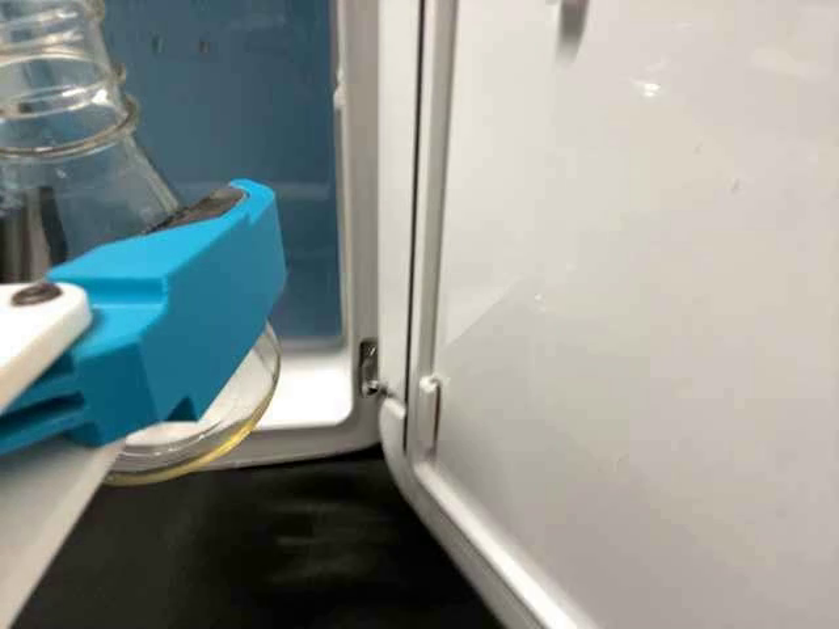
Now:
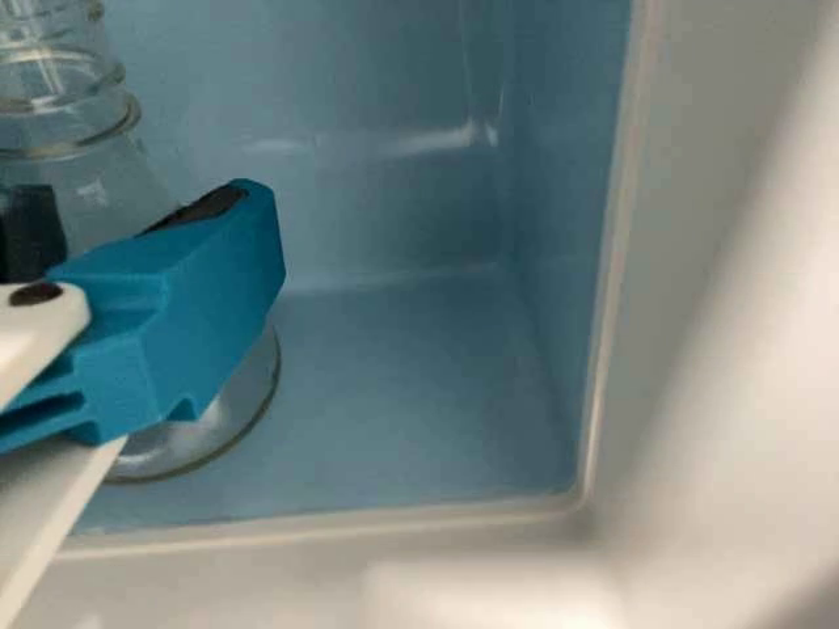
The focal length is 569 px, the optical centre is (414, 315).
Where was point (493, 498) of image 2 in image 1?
[302, 338]
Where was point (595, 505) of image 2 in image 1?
[347, 336]
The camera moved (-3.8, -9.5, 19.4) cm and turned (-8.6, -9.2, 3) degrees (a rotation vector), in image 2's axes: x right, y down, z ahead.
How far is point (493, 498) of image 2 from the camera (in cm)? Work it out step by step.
Same point in image 1: (302, 338)
Lens distortion: small
With the camera's turn undone = (302, 338) rotated by (8.6, 9.2, -3) degrees = (394, 256)
Shift in y = 256 - 498 = -242 px
Pixels from centre = 256 - 315 = -59 px
Depth = (focal length * move down - pixels from centre * move ahead) / shift = (569 * (-9.5) - (-59) * 19.4) / (-242) = (-5405.5 - (-1144.6)) / (-242) = -4260.9 / (-242) = 17.6 cm
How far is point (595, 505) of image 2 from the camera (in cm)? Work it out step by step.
Same point in image 1: (347, 336)
Lens distortion: small
With the camera's turn undone = (347, 336) rotated by (8.6, 9.2, -3) degrees = (438, 251)
Shift in y = 251 - 505 = -254 px
Pixels from centre = 251 - 315 = -64 px
Depth = (focal length * move down - pixels from centre * move ahead) / shift = (569 * (-9.5) - (-64) * 19.4) / (-254) = (-5405.5 - (-1241.6)) / (-254) = -4163.9 / (-254) = 16.4 cm
